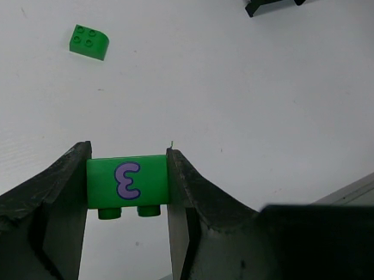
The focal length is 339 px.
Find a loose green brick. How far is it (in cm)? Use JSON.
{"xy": [88, 41], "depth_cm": 43.9}
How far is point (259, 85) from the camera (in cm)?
49.3
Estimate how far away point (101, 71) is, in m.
0.449
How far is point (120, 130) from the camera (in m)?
0.427
